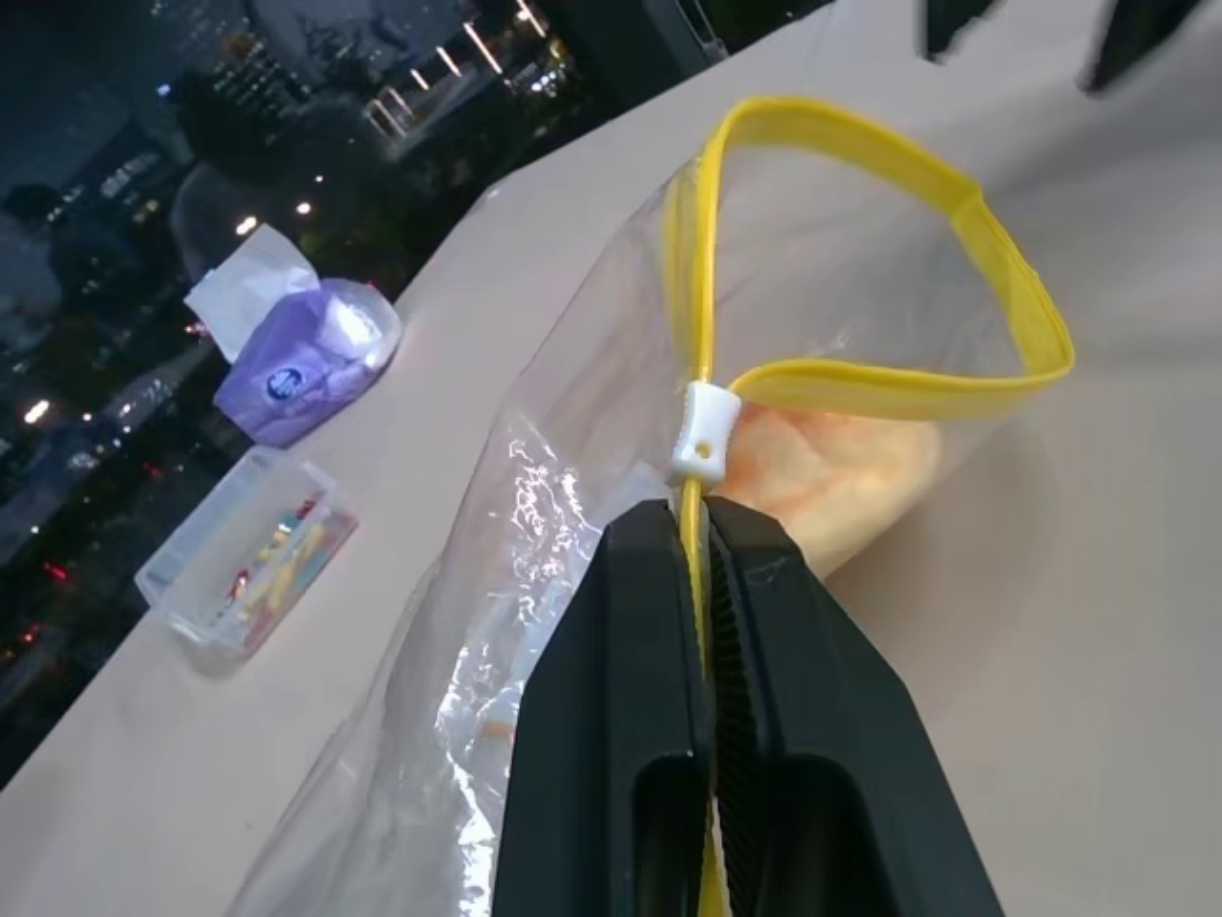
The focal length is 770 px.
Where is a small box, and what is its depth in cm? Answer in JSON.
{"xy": [231, 572], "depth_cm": 43.1}
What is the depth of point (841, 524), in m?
0.151
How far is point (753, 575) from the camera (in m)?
0.075
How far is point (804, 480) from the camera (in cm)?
14.9
